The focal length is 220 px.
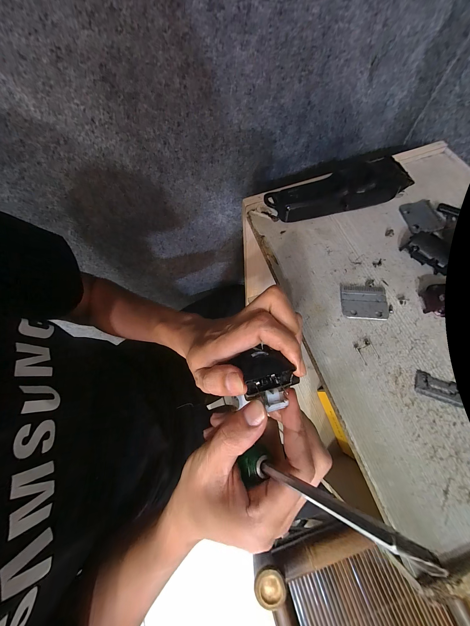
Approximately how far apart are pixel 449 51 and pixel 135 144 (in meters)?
0.454

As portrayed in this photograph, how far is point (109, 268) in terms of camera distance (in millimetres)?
509

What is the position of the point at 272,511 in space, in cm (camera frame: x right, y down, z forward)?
(2.3, 12.1, 13.2)

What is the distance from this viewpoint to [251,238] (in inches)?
13.51

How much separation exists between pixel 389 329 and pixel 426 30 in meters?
0.435

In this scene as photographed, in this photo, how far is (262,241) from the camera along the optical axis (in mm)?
277

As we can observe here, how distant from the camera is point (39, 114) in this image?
9.98 inches

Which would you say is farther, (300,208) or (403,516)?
(300,208)

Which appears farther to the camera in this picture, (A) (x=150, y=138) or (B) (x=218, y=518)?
(A) (x=150, y=138)

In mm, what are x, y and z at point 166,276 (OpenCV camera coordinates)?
(-190, -100, 605)

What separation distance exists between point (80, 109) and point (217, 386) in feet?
1.175

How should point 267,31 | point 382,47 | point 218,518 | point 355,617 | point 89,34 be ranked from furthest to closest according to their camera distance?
1. point 355,617
2. point 382,47
3. point 267,31
4. point 89,34
5. point 218,518

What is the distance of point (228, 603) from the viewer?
3.151ft

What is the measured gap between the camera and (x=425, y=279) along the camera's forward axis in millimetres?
242

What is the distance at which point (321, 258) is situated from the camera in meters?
0.262

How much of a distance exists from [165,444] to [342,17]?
64.2 centimetres

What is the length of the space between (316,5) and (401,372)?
0.420 metres

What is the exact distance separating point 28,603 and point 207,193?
1.746 feet

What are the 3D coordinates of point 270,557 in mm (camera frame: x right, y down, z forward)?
(83, 574, 510)

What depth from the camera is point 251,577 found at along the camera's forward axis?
101.5 cm

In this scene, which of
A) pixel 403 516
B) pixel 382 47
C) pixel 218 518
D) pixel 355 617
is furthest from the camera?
pixel 355 617

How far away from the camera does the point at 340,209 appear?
271mm

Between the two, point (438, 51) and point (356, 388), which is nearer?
point (356, 388)
